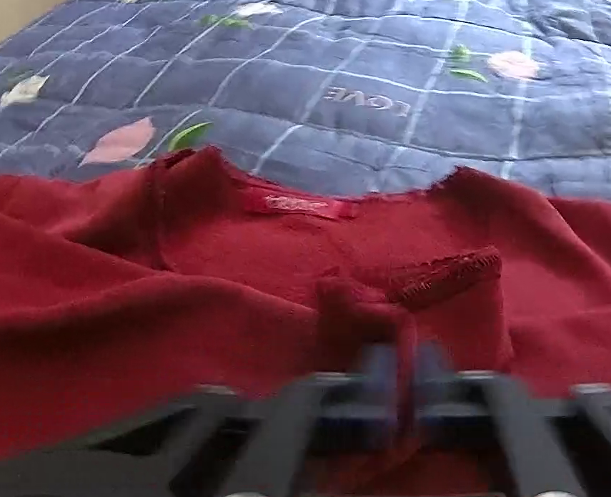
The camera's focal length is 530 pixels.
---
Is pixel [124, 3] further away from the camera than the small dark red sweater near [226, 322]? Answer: Yes.
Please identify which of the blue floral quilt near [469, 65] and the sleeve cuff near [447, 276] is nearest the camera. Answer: The sleeve cuff.
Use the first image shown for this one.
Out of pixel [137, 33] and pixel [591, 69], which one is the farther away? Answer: Pixel [137, 33].
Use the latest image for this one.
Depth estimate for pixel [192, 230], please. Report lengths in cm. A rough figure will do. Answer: ~27 cm.
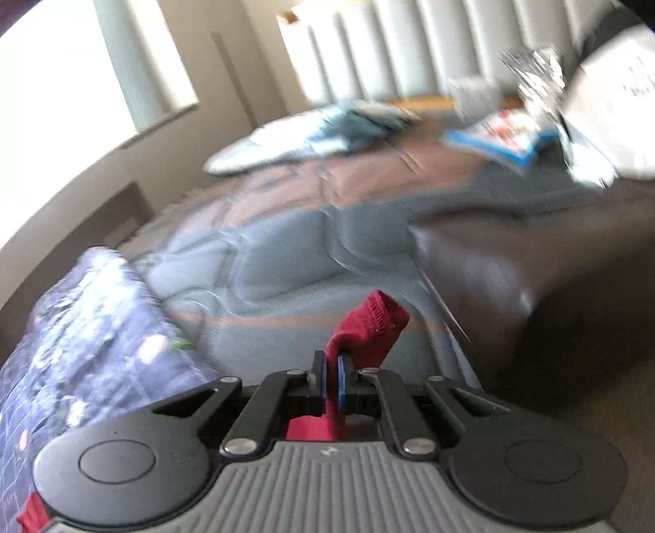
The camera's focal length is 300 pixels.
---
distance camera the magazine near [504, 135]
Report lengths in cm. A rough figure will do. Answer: ~48 cm.
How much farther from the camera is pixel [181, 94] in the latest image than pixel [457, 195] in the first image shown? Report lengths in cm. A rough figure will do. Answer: 108 cm.
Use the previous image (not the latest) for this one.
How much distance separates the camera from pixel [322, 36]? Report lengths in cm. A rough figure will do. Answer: ~44 cm.
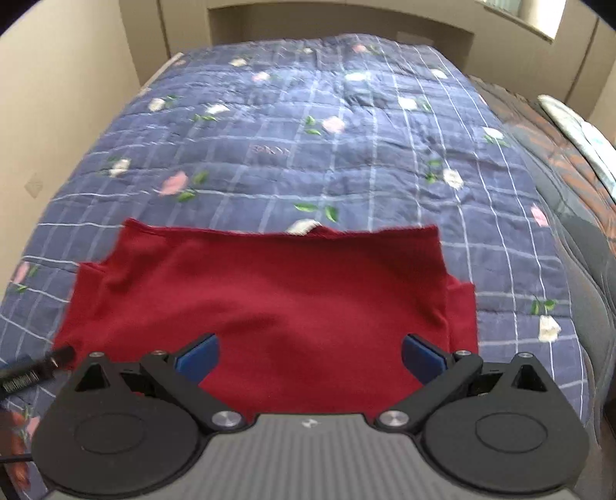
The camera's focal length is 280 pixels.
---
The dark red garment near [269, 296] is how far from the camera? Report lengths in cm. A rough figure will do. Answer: ~31 cm.
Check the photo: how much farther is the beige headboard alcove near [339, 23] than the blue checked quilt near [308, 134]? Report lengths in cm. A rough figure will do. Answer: ~84 cm.
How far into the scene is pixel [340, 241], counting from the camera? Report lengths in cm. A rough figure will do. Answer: ~31 cm.
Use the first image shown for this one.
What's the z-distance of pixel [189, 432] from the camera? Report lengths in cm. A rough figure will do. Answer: ~8 cm.
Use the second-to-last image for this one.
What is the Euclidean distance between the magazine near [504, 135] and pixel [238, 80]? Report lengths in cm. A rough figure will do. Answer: ~160 cm.
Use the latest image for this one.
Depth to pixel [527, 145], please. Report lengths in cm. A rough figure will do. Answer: ~58 cm.
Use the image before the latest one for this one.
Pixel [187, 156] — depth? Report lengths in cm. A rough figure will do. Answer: ~139 cm.
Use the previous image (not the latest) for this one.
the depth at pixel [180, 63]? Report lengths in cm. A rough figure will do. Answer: ~118 cm.
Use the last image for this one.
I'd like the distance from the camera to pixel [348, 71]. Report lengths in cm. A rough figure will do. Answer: ~63 cm.
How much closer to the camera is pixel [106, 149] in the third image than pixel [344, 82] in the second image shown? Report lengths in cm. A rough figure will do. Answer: 60 cm.
